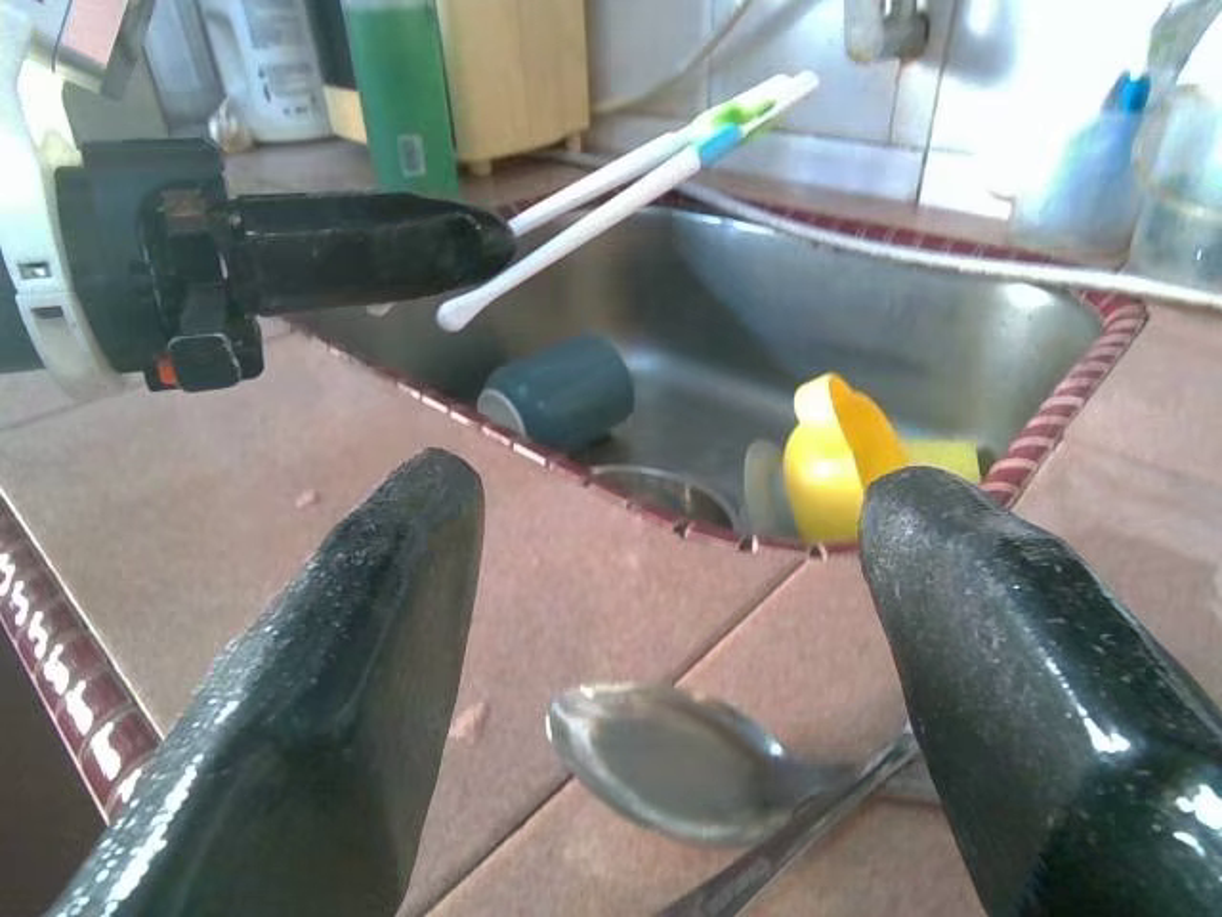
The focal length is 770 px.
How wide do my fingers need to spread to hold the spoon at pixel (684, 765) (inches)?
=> 1.3 inches
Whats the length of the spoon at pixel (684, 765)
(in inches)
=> 2.3 inches
